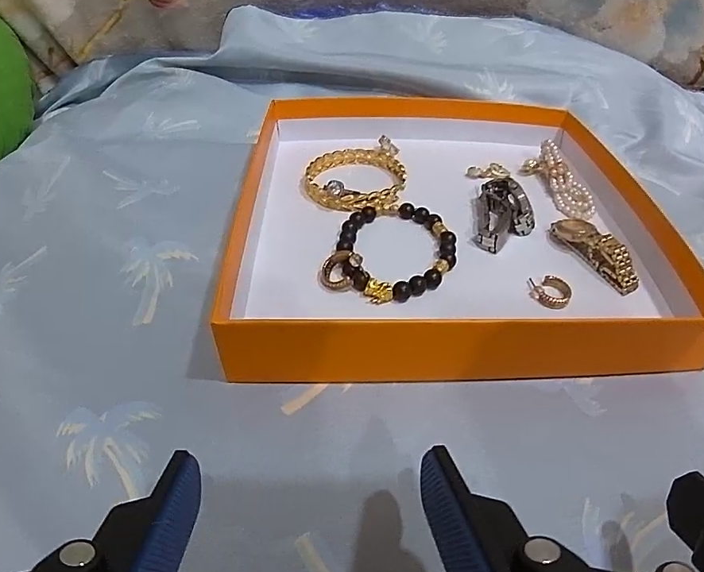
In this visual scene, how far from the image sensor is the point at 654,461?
0.143 meters

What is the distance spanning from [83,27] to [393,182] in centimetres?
37.8

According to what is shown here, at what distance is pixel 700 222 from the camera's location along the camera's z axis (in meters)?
0.259

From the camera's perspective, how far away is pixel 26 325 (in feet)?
0.616

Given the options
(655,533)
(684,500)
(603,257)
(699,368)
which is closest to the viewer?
(684,500)

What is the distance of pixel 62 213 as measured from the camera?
25.3cm

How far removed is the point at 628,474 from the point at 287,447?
0.388 feet

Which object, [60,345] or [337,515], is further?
[60,345]

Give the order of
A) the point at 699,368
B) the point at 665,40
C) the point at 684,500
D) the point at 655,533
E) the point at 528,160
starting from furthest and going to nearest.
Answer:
the point at 665,40 > the point at 528,160 > the point at 699,368 > the point at 655,533 > the point at 684,500

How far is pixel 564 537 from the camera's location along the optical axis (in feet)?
0.409

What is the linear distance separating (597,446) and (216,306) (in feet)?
0.461

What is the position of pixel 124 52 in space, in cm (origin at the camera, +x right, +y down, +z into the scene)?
(-22.7, -24.7, 42.4)

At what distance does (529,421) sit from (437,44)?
31.8 centimetres

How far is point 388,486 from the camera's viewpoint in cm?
13.9

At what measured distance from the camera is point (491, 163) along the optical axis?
297 mm

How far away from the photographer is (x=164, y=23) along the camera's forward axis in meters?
0.404

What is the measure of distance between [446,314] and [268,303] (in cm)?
7.4

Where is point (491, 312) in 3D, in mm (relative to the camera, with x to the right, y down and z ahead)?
(59, 10, 201)

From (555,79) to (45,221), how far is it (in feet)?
1.227

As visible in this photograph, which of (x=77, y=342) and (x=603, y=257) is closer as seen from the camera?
(x=77, y=342)

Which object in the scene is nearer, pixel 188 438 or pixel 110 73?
pixel 188 438

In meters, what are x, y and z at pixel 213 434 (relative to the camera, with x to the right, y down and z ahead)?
(-0.046, 0.049, 0.151)

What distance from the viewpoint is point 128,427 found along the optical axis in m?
0.151
